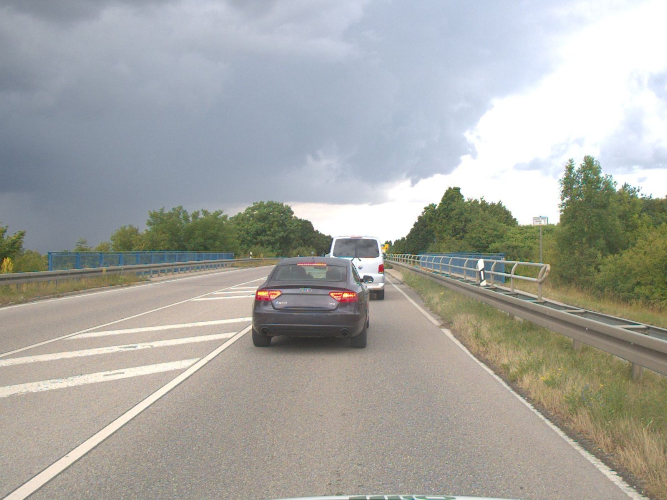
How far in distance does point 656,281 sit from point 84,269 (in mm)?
18985

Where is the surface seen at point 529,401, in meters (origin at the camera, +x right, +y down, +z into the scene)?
(2.04, 1.51, 6.91)

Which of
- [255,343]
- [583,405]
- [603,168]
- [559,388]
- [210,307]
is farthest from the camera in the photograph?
[603,168]

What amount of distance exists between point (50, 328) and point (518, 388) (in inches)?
379

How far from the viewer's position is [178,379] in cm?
813

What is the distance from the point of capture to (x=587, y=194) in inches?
929

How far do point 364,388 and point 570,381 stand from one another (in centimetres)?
226

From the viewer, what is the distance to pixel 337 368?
29.3 ft

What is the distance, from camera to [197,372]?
28.2ft

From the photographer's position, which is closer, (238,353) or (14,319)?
(238,353)

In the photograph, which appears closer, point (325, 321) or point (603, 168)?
point (325, 321)

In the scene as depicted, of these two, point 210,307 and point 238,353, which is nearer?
point 238,353

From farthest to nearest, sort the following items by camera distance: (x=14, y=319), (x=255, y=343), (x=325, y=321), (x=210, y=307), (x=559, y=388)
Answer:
(x=210, y=307) > (x=14, y=319) > (x=255, y=343) > (x=325, y=321) > (x=559, y=388)

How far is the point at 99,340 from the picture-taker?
11.5 meters

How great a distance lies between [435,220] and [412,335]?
2160 inches

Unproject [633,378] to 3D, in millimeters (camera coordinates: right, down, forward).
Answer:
(3220, 1314, 7088)

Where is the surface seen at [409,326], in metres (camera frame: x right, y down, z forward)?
(1.59, 1.51, 13.94)

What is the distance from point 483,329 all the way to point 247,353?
399cm

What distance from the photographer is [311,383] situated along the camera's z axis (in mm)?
7826

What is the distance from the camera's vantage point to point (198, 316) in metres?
15.7

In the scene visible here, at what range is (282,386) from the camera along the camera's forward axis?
772 centimetres

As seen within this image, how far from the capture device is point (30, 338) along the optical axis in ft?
38.9

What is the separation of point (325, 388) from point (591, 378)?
286 centimetres
